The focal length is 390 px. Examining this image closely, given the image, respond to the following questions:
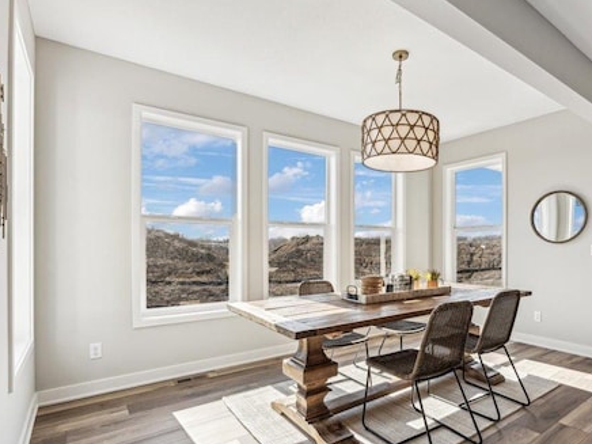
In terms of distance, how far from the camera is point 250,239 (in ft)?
13.1

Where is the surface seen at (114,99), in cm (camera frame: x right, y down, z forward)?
(-142, -97, 344)

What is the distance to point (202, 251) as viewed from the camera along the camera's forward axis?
3.85m

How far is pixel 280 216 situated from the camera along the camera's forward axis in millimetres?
4315

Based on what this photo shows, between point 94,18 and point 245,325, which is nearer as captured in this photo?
point 94,18

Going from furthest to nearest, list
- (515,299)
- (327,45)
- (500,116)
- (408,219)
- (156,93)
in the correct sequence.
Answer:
(408,219) → (500,116) → (156,93) → (327,45) → (515,299)

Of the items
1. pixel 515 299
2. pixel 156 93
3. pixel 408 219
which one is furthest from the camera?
pixel 408 219

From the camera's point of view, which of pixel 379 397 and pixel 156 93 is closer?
pixel 379 397

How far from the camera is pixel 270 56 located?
3234 millimetres

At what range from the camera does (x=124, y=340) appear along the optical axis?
3359 mm

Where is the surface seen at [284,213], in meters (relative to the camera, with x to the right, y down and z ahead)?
(-0.10, -0.08, 4.35)

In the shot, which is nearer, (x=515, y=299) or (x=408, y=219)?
(x=515, y=299)

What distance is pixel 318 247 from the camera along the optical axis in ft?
15.0

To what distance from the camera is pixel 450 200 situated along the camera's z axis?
533 centimetres

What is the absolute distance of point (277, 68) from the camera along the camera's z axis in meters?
3.44

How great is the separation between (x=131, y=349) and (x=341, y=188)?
271 cm

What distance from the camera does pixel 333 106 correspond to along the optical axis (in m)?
4.27

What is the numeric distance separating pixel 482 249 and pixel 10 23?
5.00 m

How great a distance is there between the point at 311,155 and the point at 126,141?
6.34 ft

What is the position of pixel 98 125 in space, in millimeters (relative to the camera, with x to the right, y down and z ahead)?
(-1516, -747, 3366)

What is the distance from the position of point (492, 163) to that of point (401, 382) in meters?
3.30

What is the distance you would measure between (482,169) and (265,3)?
371 cm

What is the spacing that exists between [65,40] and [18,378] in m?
2.36
